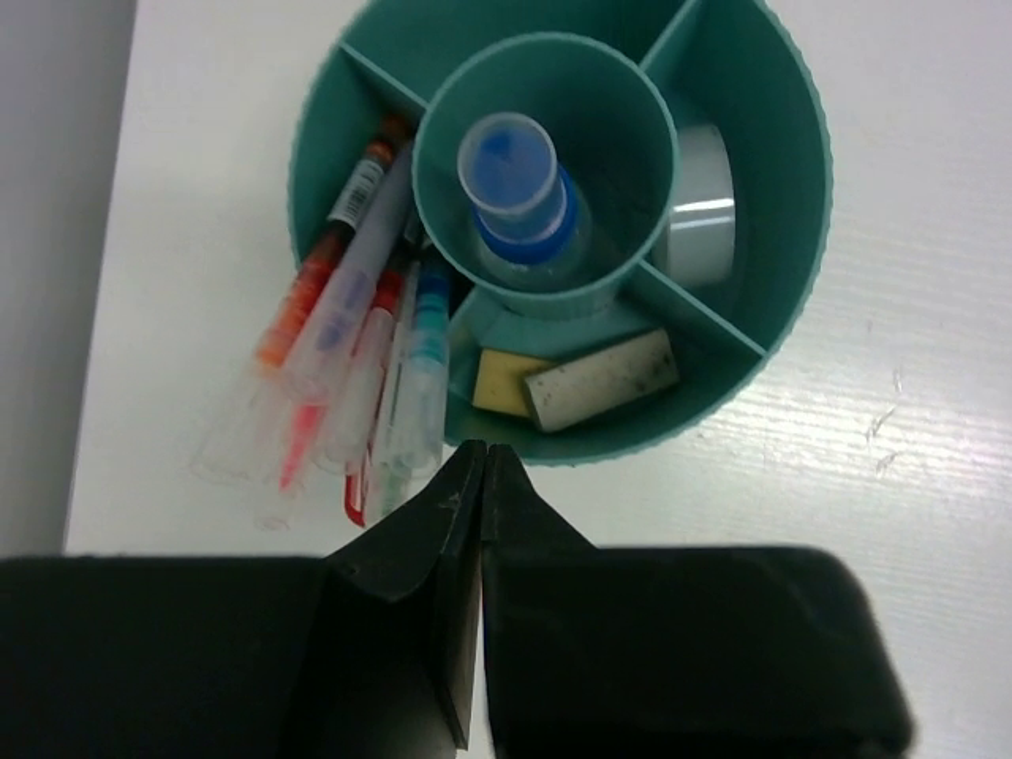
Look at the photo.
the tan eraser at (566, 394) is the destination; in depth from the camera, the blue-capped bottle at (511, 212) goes farther
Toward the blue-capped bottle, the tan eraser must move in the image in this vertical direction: up.
